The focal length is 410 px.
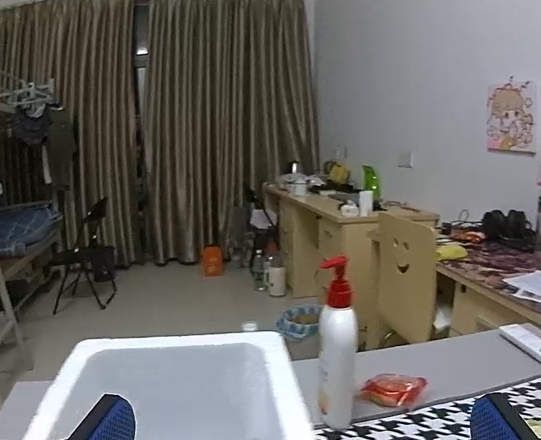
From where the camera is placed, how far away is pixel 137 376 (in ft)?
0.978

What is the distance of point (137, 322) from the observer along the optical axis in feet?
8.020

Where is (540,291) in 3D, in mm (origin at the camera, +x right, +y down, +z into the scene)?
(658, 156, 830)

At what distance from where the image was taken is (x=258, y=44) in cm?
365.8

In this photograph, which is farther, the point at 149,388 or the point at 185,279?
the point at 185,279

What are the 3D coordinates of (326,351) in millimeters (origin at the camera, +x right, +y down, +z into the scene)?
(58, 136, 408)

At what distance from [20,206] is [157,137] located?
4.562ft

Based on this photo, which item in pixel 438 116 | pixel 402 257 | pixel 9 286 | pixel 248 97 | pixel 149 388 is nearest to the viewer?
pixel 149 388

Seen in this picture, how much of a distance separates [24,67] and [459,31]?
364.5 cm

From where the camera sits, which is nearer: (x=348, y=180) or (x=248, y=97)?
(x=348, y=180)

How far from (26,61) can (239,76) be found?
6.949ft

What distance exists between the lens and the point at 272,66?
3725 millimetres

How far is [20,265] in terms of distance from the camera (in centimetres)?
237.2

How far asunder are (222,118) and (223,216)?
3.011 ft

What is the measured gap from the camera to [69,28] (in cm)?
324.0

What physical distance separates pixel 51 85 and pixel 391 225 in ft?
10.855

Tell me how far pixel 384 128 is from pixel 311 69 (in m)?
1.592

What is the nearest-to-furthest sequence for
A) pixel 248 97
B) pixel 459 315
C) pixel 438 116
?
pixel 459 315 → pixel 438 116 → pixel 248 97

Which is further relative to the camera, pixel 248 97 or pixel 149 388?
pixel 248 97

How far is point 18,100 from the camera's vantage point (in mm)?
2573

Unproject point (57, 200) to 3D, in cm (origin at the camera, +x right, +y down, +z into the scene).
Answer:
(-194.3, -23.0, 336.3)

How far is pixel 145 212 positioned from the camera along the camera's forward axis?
377.3 centimetres

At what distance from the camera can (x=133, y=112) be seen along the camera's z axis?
3.519 metres
